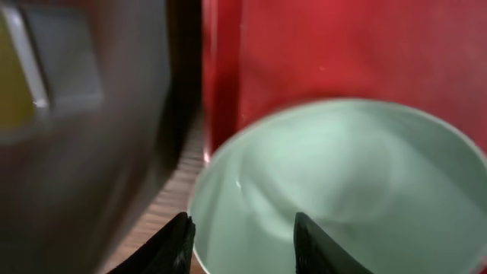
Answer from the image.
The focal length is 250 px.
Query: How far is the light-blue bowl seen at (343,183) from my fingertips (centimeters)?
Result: Estimated at 7.5 cm.
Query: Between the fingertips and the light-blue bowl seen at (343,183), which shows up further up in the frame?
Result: The light-blue bowl seen at (343,183) is further up in the frame.
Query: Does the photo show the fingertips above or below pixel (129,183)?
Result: The fingertips appear below pixel (129,183) in the photo.
